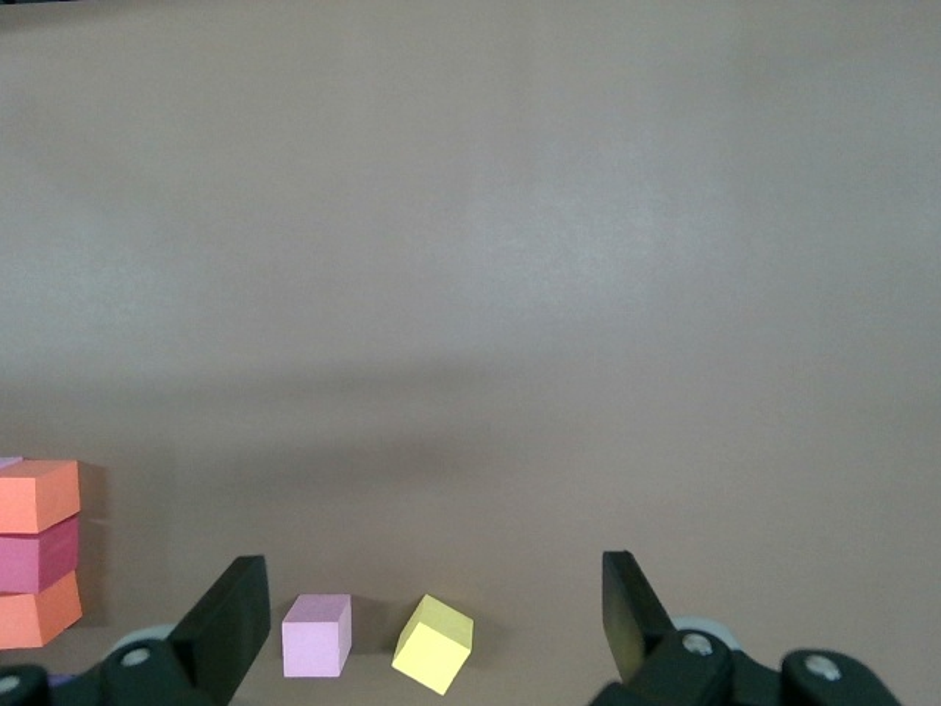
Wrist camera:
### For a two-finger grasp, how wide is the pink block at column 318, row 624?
2.8 in

